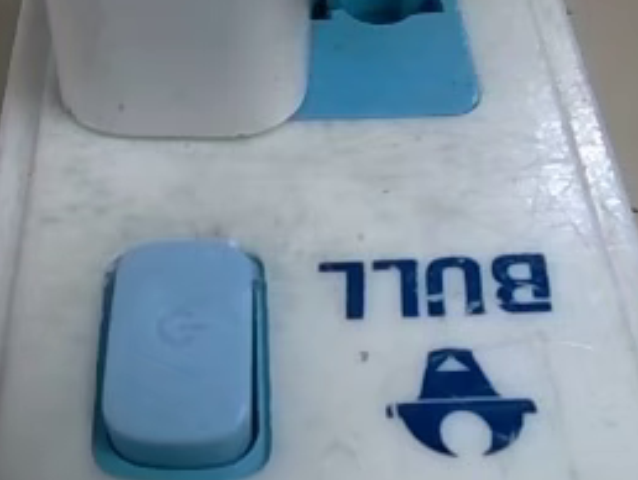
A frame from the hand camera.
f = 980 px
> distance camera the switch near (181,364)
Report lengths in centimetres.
approximately 7.1 centimetres
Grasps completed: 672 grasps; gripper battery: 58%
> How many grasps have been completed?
672 grasps have been completed.
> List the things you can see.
Power strip, blue switch, white plug or adapter, blue socket, BULL logo
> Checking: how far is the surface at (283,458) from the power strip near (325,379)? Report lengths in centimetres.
approximately 0.7 centimetres
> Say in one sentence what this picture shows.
It is a close-up of a worn white power strip with a light blue switch and a white plug or adapter in one of its sockets.
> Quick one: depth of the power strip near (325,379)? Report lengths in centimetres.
approximately 7.5 centimetres
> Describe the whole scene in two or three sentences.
A scuffed white power strip fills most of the view, with a light blue rocker switch at the lower left and dark blue BULL lettering and a logo upside down beside it. At the top, a plain white plug or adapter sits over part of a blue socket area. A bit of plain, pale background shows at the edges.
